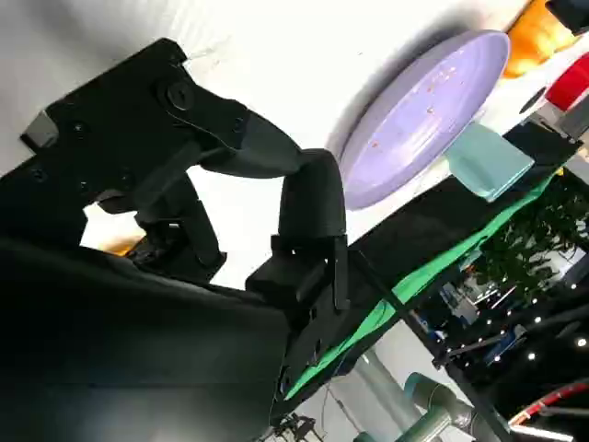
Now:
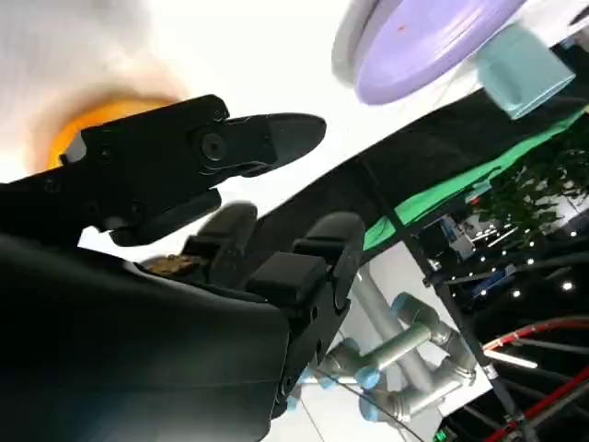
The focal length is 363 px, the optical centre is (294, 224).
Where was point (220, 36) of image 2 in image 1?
[213, 181]
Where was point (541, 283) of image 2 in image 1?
[554, 342]
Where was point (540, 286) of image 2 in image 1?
[554, 346]
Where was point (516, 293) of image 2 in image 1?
[531, 355]
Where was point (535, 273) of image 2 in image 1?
[545, 331]
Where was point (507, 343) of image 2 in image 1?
[535, 413]
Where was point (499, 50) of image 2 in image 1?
[463, 145]
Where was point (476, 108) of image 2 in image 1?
[455, 187]
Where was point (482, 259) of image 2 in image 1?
[488, 322]
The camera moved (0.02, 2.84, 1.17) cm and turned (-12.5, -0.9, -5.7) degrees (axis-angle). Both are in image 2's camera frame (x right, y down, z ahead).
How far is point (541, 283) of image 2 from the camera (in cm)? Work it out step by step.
Match in image 1: (554, 342)
Lens distortion: small
Corrected for the turn = (554, 342) rotated by (12.5, 0.9, 5.7) degrees = (540, 284)
Disparity in x = 540 - 541 = -1 px, too small to triangulate
Estimated depth ≈ 469.1 cm
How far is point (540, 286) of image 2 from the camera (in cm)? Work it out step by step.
Match in image 1: (554, 346)
Lens distortion: small
Corrected for the turn = (554, 346) rotated by (12.5, 0.9, 5.7) degrees = (539, 288)
Disparity in y = 288 - 286 = 2 px, too small to triangulate
Estimated depth ≈ 468.6 cm
